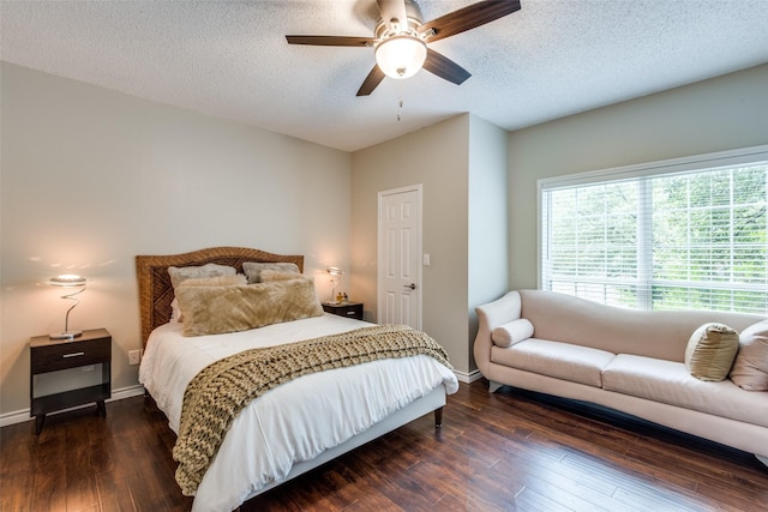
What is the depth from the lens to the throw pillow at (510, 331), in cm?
319.9
